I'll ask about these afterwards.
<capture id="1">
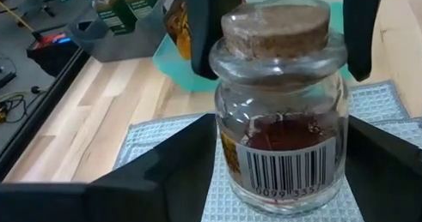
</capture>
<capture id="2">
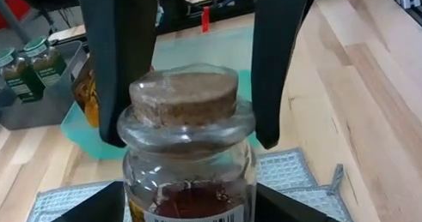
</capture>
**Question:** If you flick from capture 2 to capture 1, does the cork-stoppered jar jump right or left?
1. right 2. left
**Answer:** 1

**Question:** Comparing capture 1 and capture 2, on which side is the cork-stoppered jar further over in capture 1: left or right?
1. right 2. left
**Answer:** 1

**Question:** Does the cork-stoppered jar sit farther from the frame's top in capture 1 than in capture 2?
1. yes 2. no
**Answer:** 2

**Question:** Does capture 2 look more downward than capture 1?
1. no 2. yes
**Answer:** 1

